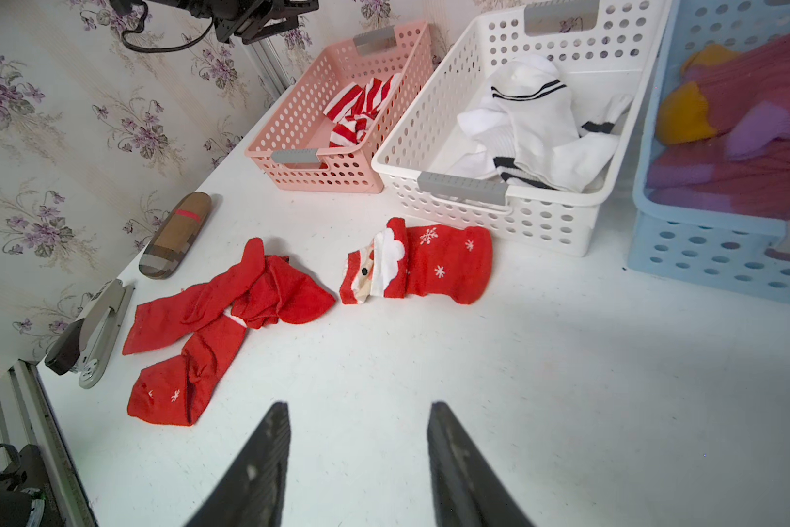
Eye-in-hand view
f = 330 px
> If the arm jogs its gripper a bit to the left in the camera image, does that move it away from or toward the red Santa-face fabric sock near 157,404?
toward
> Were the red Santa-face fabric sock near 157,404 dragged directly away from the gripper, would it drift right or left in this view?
left
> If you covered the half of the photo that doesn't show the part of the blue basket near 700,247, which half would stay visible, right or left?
right
